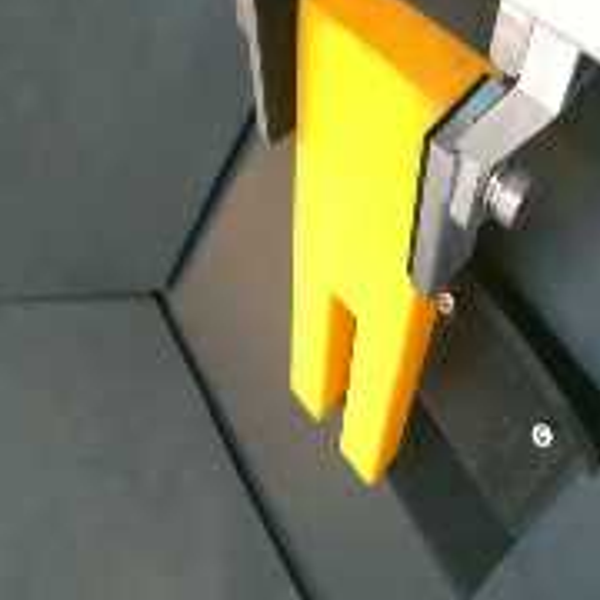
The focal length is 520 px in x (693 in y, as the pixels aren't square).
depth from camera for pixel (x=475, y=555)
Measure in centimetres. I'd say 28.2 cm.
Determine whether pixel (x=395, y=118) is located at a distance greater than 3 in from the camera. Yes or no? yes
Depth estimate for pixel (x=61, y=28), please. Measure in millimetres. Depth: 383 mm.
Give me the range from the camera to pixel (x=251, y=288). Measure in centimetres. Somewhere near 41.1 cm.
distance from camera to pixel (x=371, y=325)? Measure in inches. About 6.9 in.
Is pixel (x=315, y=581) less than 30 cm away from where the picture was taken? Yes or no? no
